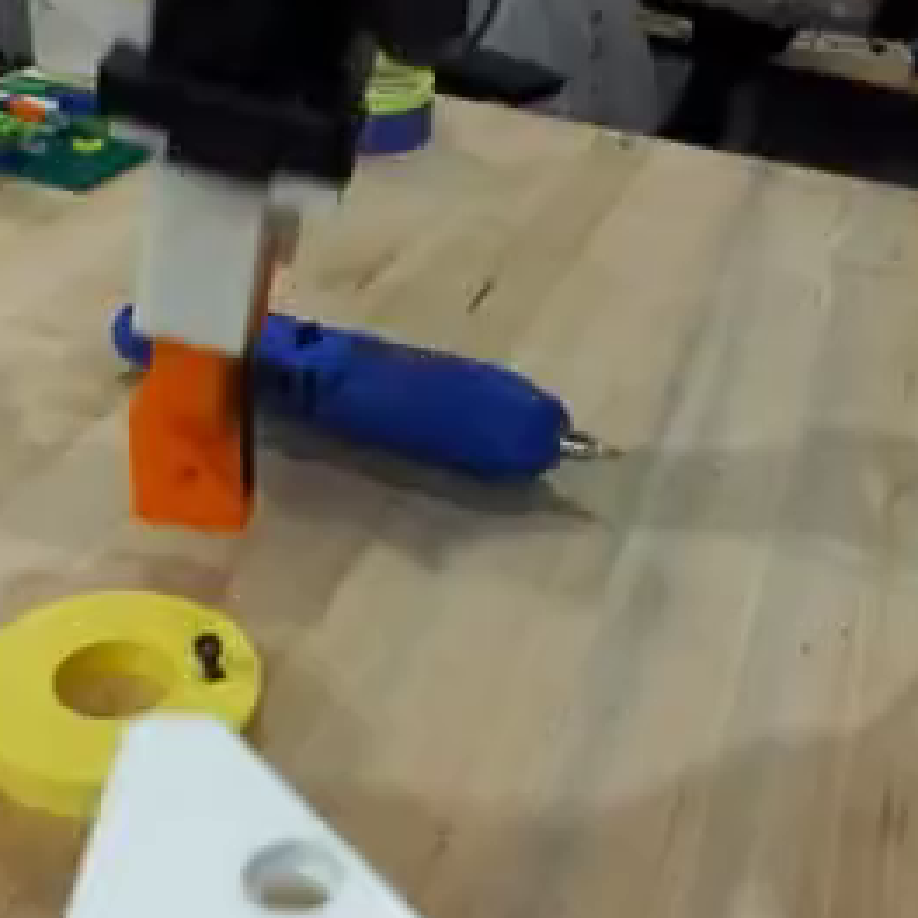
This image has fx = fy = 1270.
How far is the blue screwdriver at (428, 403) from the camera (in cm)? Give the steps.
True size ~ 4.4 cm
Edge pixels: (414, 460), (441, 356)
Size in the image = sqrt((441 - 414)**2 + (460 - 356)**2) = 107 px
Distance from the camera = focal length * true size / size in the image = 1270 * 4.4 / 107 = 52.2 cm
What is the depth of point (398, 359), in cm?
52.6
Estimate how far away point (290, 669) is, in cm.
42.7
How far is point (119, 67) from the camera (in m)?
0.321
